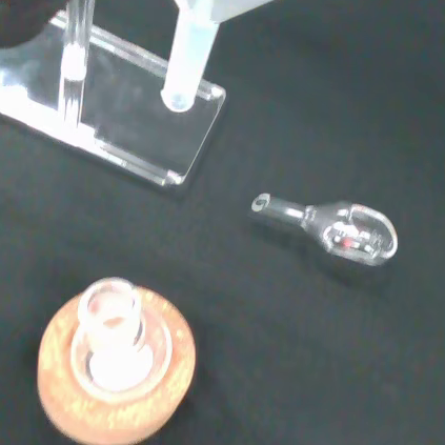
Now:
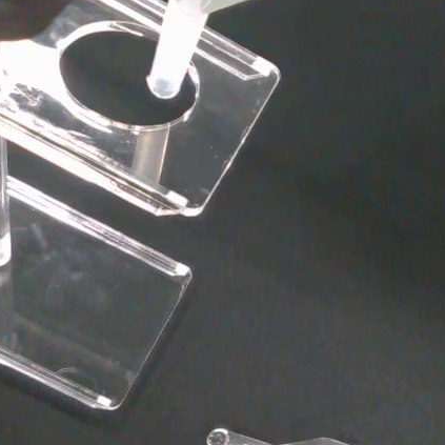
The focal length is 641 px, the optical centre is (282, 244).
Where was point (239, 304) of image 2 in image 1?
[264, 120]
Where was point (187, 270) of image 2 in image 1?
[221, 93]
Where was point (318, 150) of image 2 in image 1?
[315, 13]
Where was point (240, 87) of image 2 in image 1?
out of view
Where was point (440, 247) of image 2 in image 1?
[420, 88]
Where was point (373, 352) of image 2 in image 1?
[373, 158]
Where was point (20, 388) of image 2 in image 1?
[105, 166]
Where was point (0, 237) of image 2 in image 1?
[80, 49]
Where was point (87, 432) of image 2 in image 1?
[160, 198]
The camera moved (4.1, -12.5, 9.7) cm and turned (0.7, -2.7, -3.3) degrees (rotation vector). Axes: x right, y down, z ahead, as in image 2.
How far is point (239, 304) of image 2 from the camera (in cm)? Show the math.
In image 1: (264, 120)
Lens distortion: small
Corrected for the turn = (264, 120) rotated by (-0.7, 2.7, 3.3) degrees = (301, 128)
Shift in y = 128 - 304 = -176 px
Pixels from centre = 128 - 244 = -116 px
Depth = (focal length * move down - pixels from centre * move ahead) / shift = (641 * (-12.5) - (-116) * 9.7) / (-176) = (-8012.5 - (-1125.2)) / (-176) = -6887.3 / (-176) = 39.1 cm
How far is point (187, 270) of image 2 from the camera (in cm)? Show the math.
In image 1: (221, 93)
Lens distortion: small
Corrected for the turn = (221, 93) rotated by (-0.7, 2.7, 3.3) degrees = (260, 99)
Shift in y = 99 - 270 = -171 px
Pixels from centre = 99 - 244 = -145 px
Depth = (focal length * move down - pixels from centre * move ahead) / shift = (641 * (-12.5) - (-145) * 9.7) / (-171) = (-8012.5 - (-1406.5)) / (-171) = -6606 / (-171) = 38.6 cm
